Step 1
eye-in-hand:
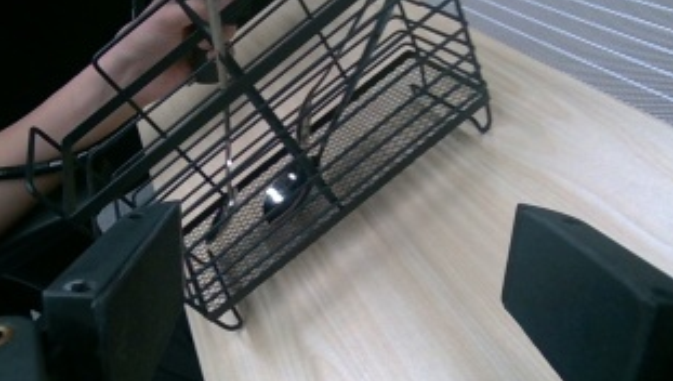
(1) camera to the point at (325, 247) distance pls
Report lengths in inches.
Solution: 11.5 in
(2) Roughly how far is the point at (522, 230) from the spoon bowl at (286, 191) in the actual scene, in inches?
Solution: 7.7 in
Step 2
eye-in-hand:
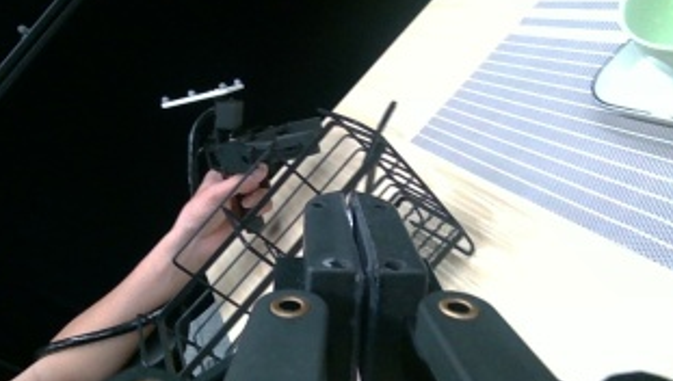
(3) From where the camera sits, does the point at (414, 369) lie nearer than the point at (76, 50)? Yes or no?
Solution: Yes
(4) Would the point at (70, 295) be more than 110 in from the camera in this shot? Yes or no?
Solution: No
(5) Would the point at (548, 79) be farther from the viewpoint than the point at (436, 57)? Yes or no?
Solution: No
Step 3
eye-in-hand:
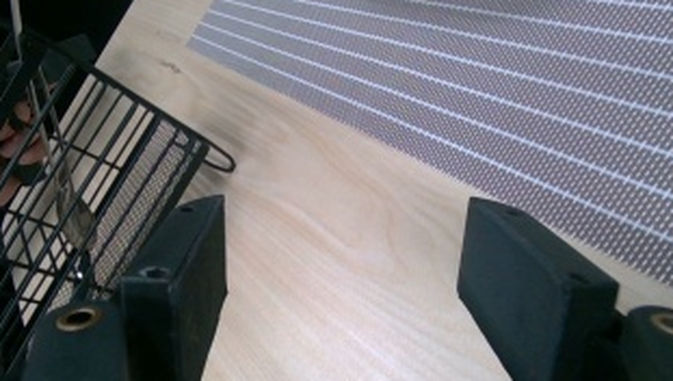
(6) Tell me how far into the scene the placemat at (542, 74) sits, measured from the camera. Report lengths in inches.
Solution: 7.8 in
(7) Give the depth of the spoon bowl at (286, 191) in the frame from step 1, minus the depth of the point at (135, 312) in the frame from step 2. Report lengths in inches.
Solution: -8.6 in
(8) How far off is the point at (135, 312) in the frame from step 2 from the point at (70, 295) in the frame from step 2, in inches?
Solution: 34.4 in
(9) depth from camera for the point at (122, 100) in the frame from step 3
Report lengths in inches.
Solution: 17.4 in
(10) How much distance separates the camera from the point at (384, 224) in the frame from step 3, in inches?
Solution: 8.5 in
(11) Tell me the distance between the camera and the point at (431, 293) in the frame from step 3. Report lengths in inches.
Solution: 7.5 in
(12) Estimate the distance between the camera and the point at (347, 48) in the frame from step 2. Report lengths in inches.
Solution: 50.0 in
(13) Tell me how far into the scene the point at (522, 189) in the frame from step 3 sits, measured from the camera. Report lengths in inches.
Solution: 7.2 in
